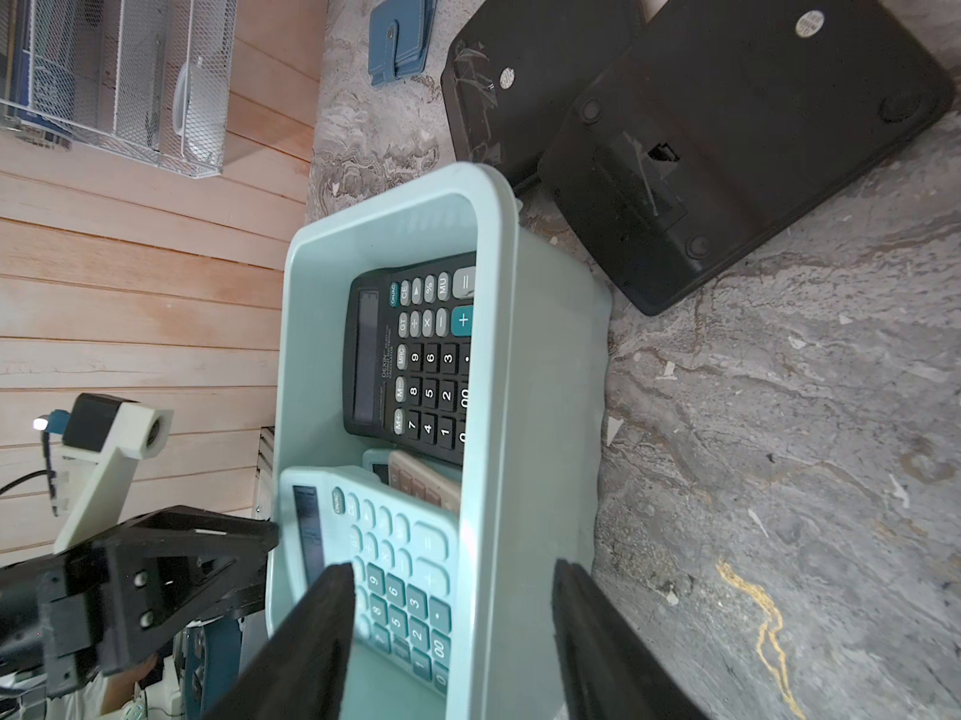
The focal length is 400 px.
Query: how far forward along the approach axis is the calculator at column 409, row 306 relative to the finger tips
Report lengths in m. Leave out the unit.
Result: 0.206
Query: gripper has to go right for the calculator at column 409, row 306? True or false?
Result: False.
